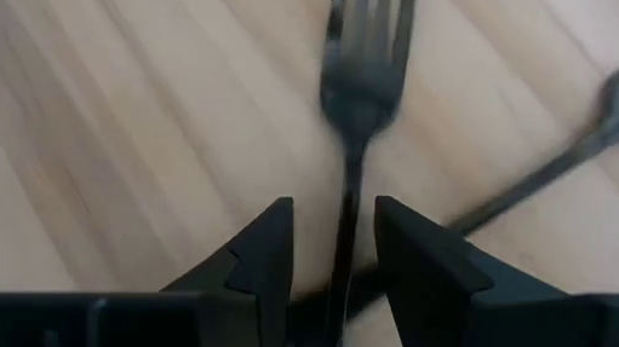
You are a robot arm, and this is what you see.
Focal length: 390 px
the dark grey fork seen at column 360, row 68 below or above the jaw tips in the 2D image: above
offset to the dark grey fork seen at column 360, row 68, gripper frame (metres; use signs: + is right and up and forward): 0.01, 0.04, 0.02
